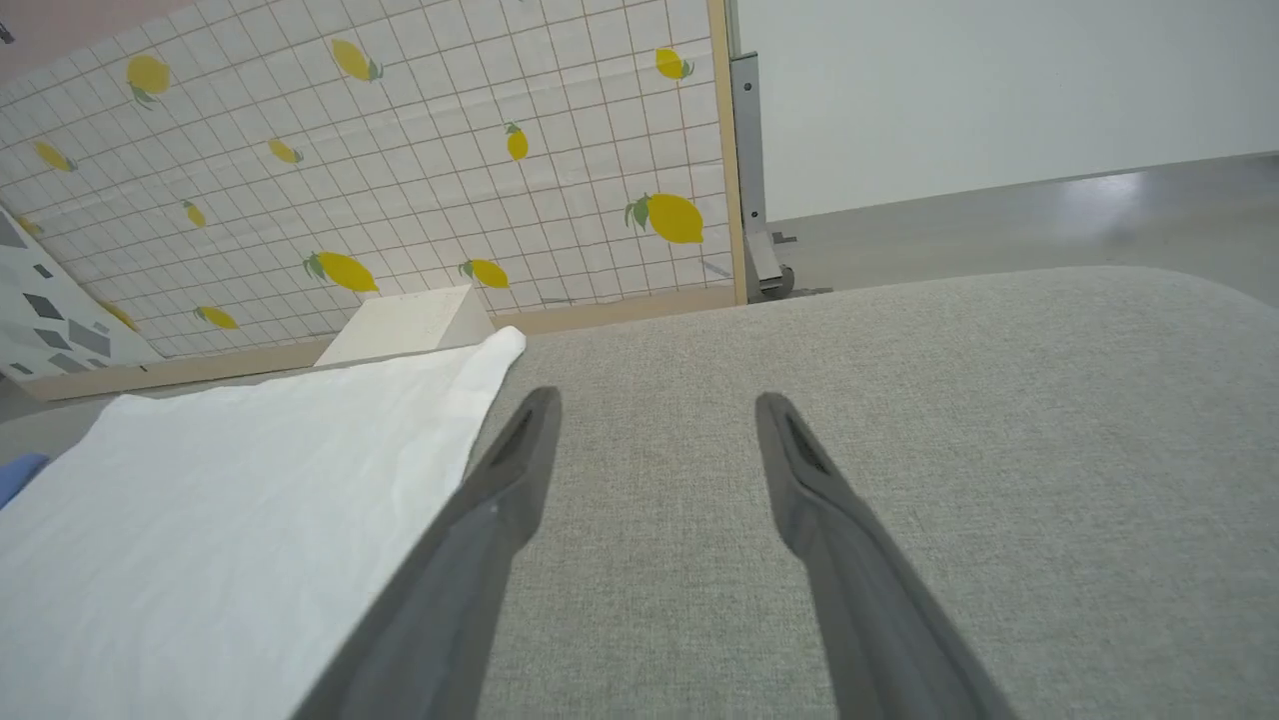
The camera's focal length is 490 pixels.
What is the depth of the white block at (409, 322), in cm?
82.8
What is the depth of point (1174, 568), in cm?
15.3
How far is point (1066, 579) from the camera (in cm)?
15.7
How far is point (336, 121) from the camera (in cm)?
69.8
